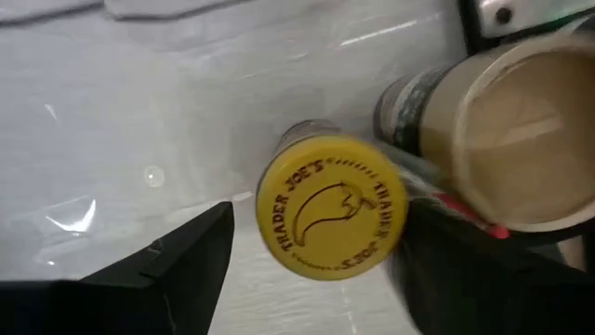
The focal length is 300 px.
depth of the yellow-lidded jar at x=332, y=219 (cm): 9.6
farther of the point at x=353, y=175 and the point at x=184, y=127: point at x=184, y=127
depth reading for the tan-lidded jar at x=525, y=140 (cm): 9.5
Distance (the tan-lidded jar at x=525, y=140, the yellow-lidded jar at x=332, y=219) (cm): 6.7
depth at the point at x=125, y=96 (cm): 19.6
